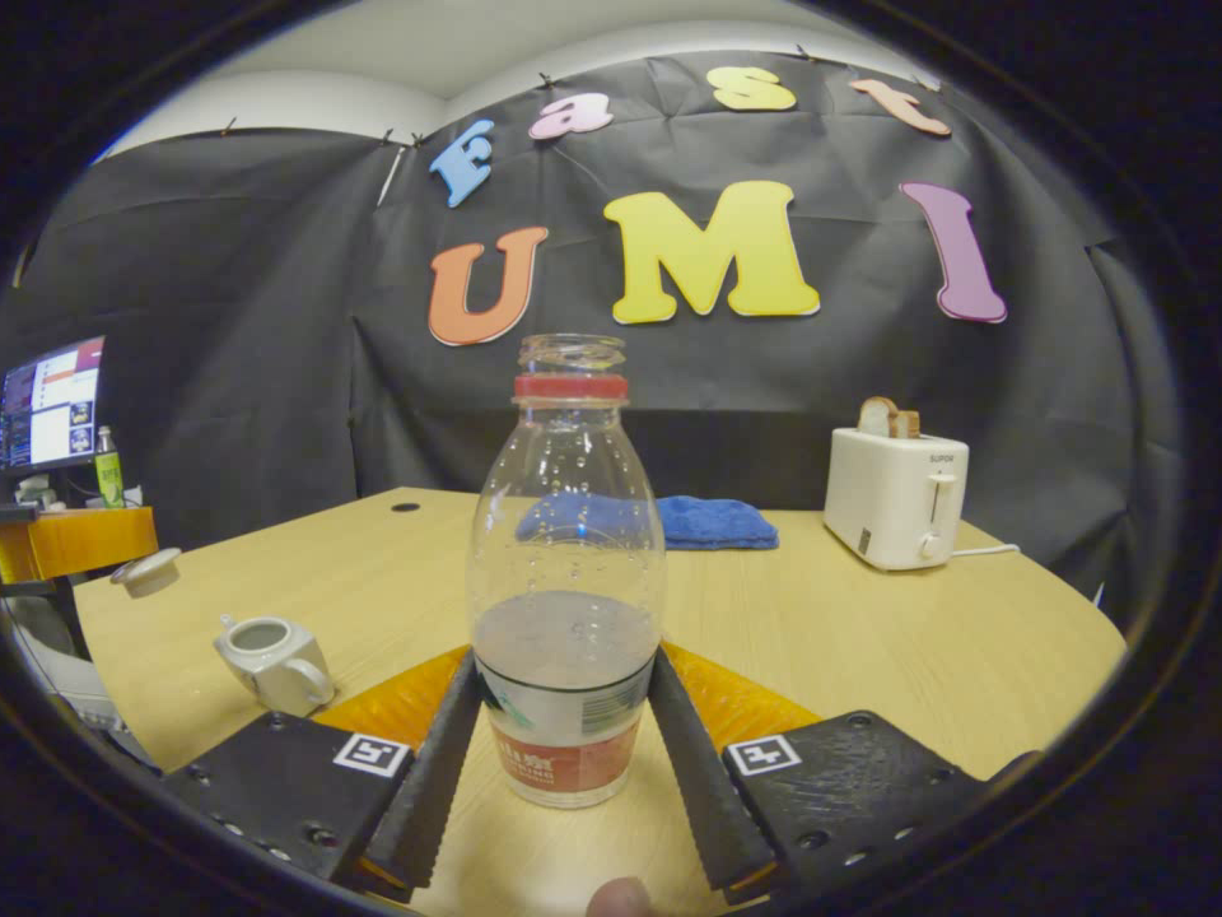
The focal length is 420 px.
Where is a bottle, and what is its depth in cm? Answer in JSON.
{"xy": [563, 568], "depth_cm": 10.1}
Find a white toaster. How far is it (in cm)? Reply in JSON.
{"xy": [898, 479], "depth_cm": 30.6}
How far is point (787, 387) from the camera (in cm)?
51.4
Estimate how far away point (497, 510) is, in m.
0.106
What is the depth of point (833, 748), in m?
0.059
